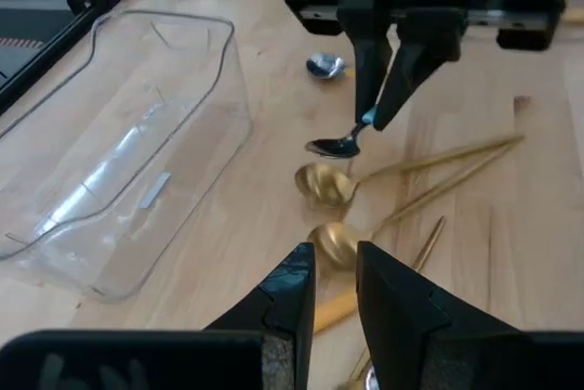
How far apart are the jaw tips and the orange handle located at (339, 308)? Reply in plain English.
From the end effector fingertips to the orange handle located at (339, 308) it is 15 cm.
